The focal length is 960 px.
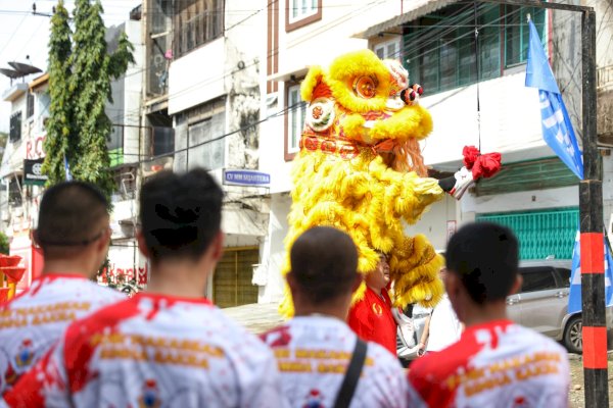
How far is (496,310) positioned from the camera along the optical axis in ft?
9.22

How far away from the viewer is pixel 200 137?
82.7 feet

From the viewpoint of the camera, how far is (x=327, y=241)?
9.34ft

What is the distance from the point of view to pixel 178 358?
2.34 meters

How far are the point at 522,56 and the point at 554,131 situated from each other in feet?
24.9

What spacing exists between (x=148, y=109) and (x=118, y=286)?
251 inches

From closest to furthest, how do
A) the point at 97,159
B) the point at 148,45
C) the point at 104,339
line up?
the point at 104,339 → the point at 97,159 → the point at 148,45

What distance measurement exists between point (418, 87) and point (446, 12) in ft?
34.3

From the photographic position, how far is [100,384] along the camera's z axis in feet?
7.87

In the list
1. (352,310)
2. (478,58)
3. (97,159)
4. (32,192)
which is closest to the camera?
(352,310)

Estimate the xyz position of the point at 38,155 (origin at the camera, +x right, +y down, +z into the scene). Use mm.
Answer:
(-9537, -1726, 34094)

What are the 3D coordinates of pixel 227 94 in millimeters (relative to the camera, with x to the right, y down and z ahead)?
(-1974, -2739, 23906)

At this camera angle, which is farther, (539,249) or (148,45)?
(148,45)

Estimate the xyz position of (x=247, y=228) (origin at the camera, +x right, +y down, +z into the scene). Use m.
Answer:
(-1.43, 0.61, 23.30)

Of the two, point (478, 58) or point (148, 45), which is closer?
point (478, 58)

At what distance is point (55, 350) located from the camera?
100 inches

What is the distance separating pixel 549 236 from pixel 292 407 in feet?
44.8

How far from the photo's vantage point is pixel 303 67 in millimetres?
19625

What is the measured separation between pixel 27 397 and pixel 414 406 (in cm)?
107

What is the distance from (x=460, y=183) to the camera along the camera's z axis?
5891mm

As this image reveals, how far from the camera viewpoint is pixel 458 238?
2945mm

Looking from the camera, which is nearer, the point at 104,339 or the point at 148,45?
the point at 104,339

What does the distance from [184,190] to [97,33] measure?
59.1 feet
